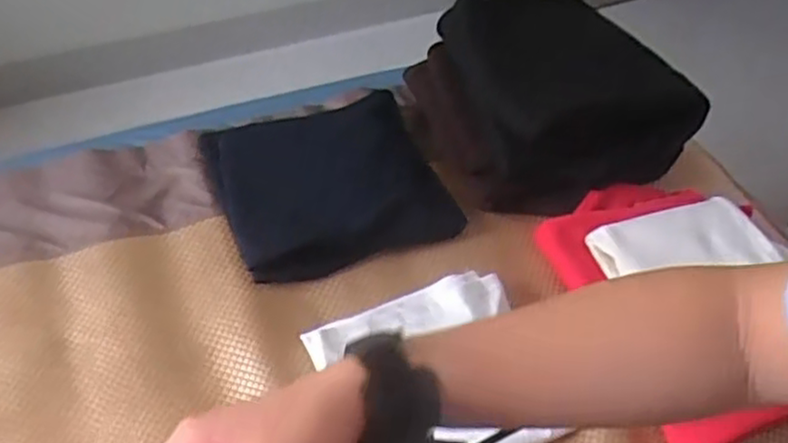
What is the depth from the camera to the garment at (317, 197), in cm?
79.7
